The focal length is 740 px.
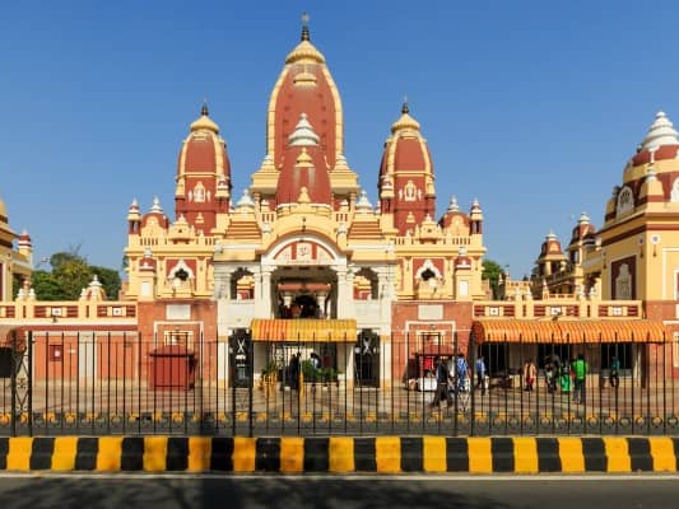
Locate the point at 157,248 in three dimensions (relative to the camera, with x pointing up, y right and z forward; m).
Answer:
(0.30, -9.67, 39.20)

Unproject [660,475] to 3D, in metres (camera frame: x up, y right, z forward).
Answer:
(-3.13, 4.53, 10.71)

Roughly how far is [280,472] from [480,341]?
14685 millimetres

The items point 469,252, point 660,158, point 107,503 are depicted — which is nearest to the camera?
point 107,503

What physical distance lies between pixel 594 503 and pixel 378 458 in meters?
2.97

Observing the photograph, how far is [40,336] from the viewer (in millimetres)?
26586

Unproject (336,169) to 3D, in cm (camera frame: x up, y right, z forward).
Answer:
(501, -16, 4406)

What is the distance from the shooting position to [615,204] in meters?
30.0

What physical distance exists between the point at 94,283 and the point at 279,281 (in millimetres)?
7961

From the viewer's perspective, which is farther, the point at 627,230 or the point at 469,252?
the point at 469,252

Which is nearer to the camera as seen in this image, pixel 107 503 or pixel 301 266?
pixel 107 503

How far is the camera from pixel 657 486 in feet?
33.0

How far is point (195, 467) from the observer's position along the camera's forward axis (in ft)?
34.9

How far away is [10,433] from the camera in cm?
1194

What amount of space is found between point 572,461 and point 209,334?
16.2m

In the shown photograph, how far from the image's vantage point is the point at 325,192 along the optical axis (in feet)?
115

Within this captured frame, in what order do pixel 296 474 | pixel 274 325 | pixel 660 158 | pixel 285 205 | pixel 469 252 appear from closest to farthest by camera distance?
pixel 296 474 < pixel 274 325 < pixel 660 158 < pixel 285 205 < pixel 469 252

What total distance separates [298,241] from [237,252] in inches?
87.0

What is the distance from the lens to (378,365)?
25.0 metres

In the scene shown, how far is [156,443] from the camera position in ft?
35.0

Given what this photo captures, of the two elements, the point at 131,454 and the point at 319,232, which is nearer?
the point at 131,454

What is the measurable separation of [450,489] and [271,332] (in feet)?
45.6

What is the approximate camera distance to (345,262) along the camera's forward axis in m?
25.3
